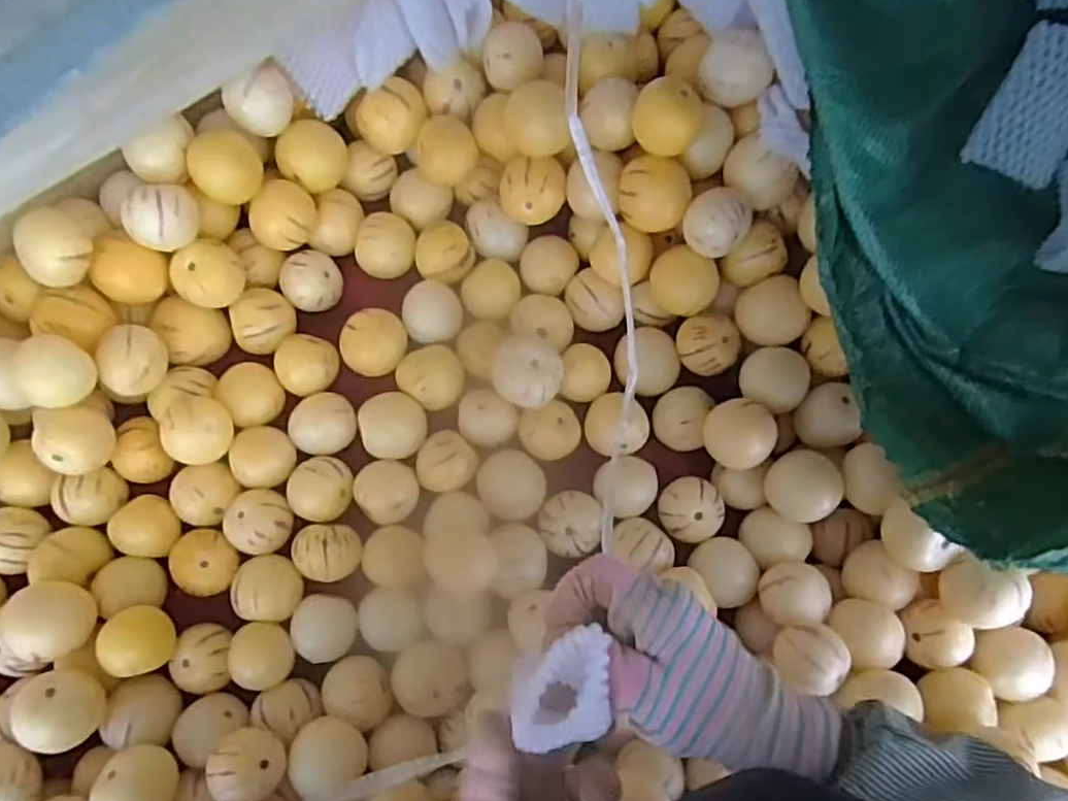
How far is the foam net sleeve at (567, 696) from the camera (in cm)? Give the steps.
Opposite edges: (569, 630), (569, 747)
Actual size ≈ 4.8 cm
Apparent size = 747 - 630 = 117 px
Focal length ≈ 700 px
Distance from the camera = focal length * actual size / apparent size = 700 * 4.8 / 117 = 28.7 cm
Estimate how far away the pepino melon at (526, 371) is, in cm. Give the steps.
Opposite edges: (526, 334), (526, 409)
Actual size ≈ 5.5 cm
Apparent size = 409 - 334 = 75 px
Distance from the camera = focal length * actual size / apparent size = 700 * 5.5 / 75 = 51.3 cm
